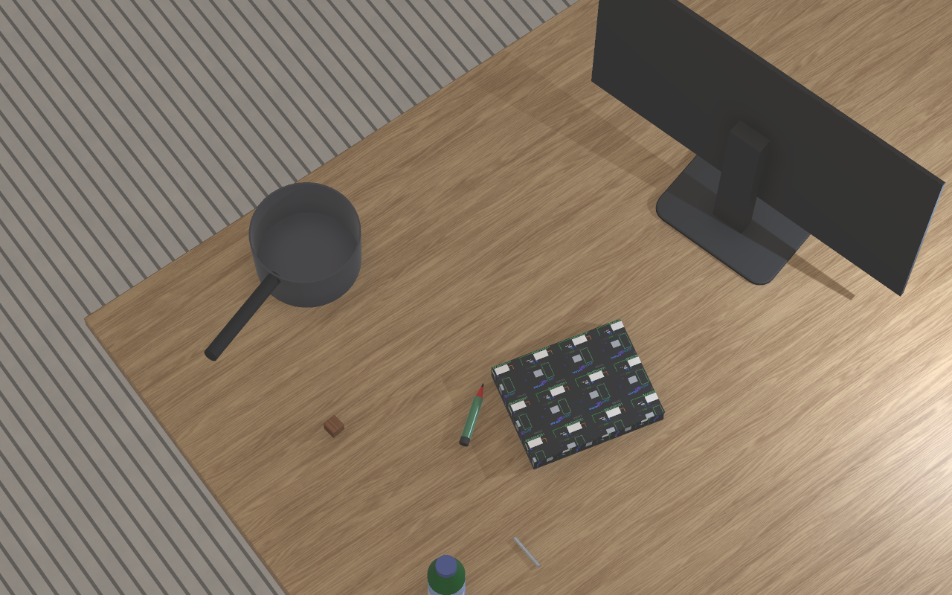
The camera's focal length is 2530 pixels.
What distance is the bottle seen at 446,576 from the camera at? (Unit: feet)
11.7
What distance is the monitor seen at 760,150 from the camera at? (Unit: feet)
12.1
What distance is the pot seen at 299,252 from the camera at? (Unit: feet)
12.8
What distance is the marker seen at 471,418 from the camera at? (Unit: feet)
12.4
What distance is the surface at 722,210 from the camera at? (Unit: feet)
12.8
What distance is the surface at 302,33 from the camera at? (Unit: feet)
16.4
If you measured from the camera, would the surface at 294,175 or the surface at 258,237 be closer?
surface at 258,237
